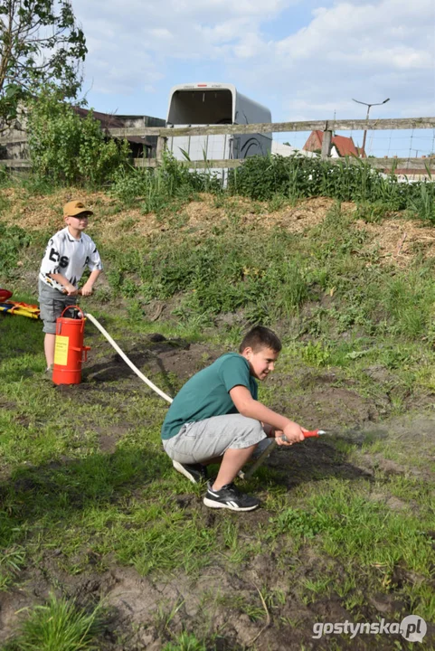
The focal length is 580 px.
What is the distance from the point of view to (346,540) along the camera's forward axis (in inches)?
127

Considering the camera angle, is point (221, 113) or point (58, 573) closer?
point (58, 573)

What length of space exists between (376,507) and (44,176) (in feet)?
40.7

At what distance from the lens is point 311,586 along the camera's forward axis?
2.86 meters

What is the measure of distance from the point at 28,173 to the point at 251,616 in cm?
1388

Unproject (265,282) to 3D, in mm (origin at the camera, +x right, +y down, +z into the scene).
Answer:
(716, -642, 8633)

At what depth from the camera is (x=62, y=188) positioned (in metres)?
13.6

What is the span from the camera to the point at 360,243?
8828 millimetres

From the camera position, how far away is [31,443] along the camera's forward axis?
4312 mm

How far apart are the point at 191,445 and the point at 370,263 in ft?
18.5

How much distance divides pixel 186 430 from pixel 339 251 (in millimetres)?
5756

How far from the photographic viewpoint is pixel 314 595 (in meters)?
2.81

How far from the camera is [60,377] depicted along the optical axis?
18.8ft

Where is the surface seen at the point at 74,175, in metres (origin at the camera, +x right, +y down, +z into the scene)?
(-3.37, -3.53, 13.62)

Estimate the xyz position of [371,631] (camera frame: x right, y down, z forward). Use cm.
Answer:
(69, 138, 260)

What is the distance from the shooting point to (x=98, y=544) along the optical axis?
3092 mm

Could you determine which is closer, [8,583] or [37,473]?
[8,583]

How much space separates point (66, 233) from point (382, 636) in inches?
187

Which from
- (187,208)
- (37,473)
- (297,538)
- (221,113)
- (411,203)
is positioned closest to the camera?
(297,538)

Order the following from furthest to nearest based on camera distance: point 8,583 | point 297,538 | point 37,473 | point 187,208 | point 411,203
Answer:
point 187,208 → point 411,203 → point 37,473 → point 297,538 → point 8,583

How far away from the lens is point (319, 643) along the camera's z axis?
2502mm

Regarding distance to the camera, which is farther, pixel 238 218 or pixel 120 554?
pixel 238 218

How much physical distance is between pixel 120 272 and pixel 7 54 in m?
9.16
